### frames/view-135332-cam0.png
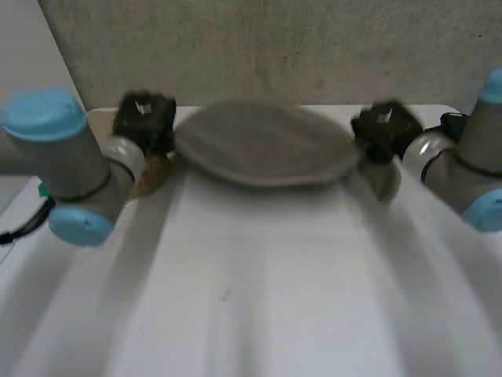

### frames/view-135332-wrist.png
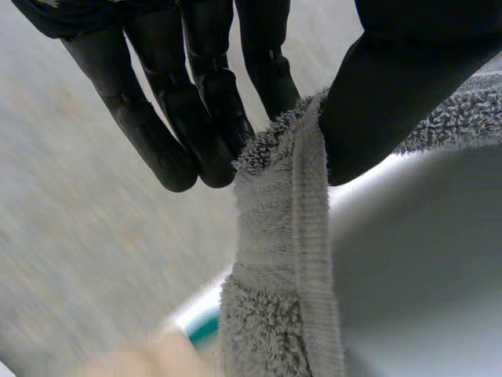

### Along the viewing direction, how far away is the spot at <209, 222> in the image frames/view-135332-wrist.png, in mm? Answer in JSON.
{"estimate_mm": 575}

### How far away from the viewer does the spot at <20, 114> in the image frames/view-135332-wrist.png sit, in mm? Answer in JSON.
{"estimate_mm": 475}

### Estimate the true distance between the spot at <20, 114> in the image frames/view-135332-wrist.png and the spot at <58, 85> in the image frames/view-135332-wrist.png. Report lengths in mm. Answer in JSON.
{"estimate_mm": 74}

